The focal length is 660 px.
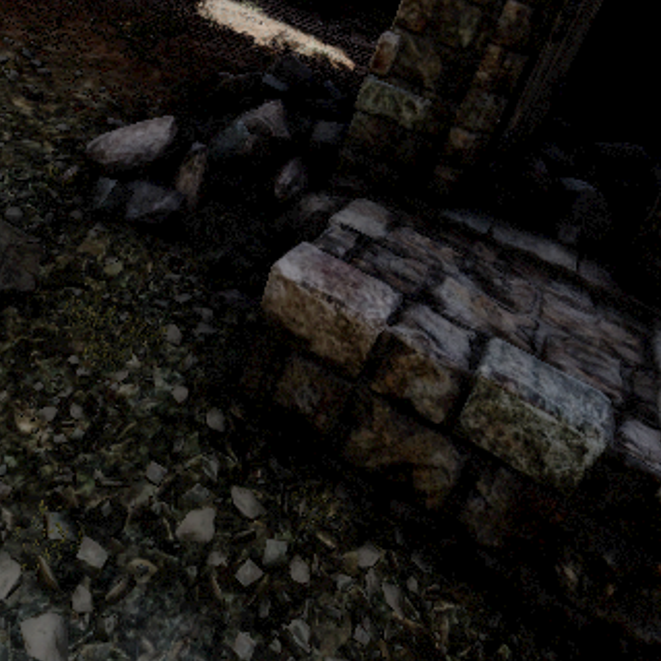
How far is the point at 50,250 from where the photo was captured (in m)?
5.51

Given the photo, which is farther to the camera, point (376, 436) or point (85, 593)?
point (376, 436)

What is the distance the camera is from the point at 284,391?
16.3 feet

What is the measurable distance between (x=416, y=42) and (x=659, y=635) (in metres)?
4.65

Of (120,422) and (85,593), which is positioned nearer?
(85,593)

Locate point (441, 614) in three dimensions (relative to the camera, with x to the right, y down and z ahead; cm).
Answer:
(66, 173, 475)

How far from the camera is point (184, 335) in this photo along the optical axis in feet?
17.9

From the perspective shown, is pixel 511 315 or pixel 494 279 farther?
pixel 494 279

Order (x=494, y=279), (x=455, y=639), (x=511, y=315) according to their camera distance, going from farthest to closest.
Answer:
(x=494, y=279) > (x=511, y=315) > (x=455, y=639)

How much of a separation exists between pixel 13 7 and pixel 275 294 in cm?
625

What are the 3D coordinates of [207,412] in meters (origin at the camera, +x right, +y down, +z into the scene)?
(-0.93, 0.57, 5.05)

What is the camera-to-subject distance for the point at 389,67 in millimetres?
5880

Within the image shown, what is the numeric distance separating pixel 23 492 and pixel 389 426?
2.40 metres

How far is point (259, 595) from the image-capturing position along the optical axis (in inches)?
173

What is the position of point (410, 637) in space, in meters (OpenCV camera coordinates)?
(0.45, 1.81, 4.58)

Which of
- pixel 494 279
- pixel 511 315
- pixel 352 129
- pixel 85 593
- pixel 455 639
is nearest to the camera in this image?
pixel 85 593

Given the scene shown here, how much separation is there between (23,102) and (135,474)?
451 cm

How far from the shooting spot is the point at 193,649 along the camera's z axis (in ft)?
13.4

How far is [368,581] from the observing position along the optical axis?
4685 mm

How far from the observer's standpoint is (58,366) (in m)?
4.86

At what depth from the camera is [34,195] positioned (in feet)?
19.2

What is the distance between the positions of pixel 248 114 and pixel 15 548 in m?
4.74

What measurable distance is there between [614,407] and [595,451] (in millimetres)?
509
